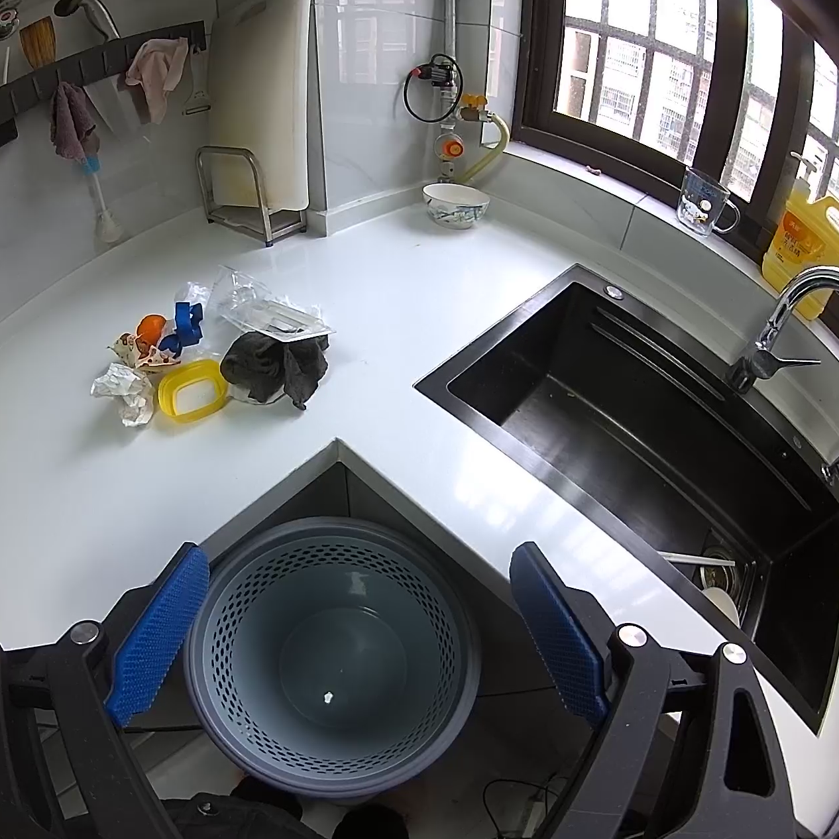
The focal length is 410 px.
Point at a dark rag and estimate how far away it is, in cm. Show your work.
Location: (274, 368)
Endpoints: (220, 367), (325, 374)
Apparent size = √((325 − 220)² + (374 − 367)²) = 105 px
Actual size ≈ 10.3 cm
Distance = focal length × actual size / apparent size = 410 × 10.3 / 105 = 40.2 cm
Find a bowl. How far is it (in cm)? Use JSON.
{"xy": [455, 205], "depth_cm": 56.2}
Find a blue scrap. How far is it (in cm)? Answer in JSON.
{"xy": [189, 323], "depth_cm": 34.9}
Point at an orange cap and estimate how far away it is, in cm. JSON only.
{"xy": [150, 325], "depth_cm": 42.1}
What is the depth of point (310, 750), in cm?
35.1
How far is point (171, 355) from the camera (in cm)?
39.5
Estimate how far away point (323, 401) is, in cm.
38.8
